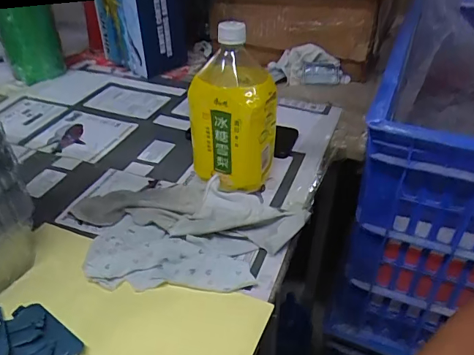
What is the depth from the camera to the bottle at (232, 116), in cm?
50.1
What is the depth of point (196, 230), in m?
0.454
